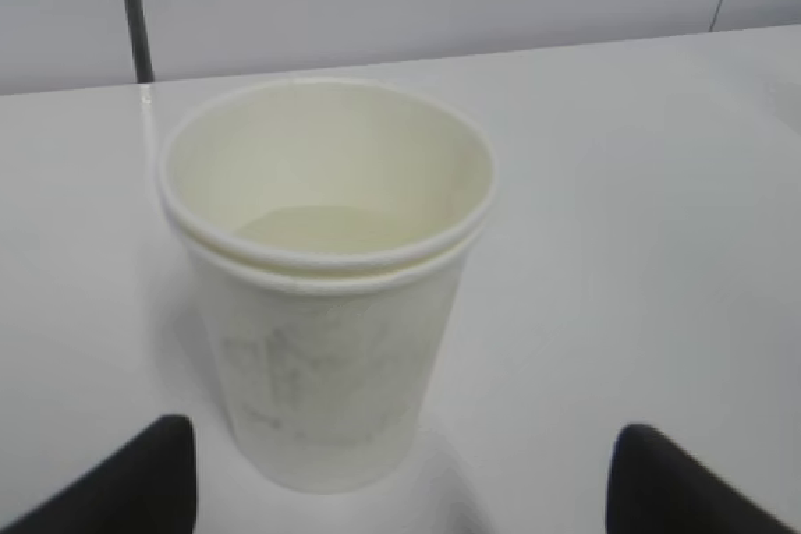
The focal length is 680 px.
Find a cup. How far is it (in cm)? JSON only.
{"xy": [328, 204], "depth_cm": 18.6}
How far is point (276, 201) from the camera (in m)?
0.18
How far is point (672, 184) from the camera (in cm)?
30.7
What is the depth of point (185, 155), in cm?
14.6
